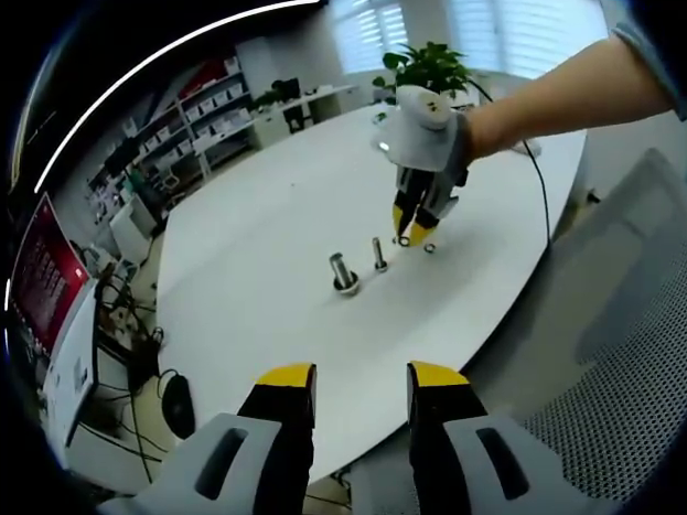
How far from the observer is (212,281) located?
44.2 cm

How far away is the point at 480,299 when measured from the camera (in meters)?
0.270

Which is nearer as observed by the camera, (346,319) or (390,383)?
(390,383)

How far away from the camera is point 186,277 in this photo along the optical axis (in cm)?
48.4

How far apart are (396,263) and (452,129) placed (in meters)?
0.223

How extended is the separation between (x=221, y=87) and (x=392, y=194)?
210.52 inches

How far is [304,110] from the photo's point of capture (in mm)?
3681

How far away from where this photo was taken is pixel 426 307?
0.947ft

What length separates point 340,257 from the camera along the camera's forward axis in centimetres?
29.6

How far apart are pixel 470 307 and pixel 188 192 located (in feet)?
15.647

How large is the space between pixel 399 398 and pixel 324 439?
0.323 feet

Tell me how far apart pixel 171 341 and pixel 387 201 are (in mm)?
539

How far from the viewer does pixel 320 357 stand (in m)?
0.279

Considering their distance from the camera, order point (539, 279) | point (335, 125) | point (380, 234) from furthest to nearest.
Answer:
1. point (335, 125)
2. point (380, 234)
3. point (539, 279)

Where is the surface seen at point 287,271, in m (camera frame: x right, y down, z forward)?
(-0.099, 0.025, 0.401)

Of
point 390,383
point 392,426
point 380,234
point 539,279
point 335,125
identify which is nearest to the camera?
point 392,426

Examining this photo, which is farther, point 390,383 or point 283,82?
point 283,82

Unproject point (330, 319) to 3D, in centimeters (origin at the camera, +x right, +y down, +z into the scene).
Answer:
(-1.9, 8.5, 31.5)

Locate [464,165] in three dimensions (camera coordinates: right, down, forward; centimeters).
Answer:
(12.9, -9.9, 21.3)

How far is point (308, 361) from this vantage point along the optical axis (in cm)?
27.9

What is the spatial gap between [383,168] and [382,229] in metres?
0.249

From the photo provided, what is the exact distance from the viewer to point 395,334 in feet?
0.902

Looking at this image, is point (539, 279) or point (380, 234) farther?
point (380, 234)
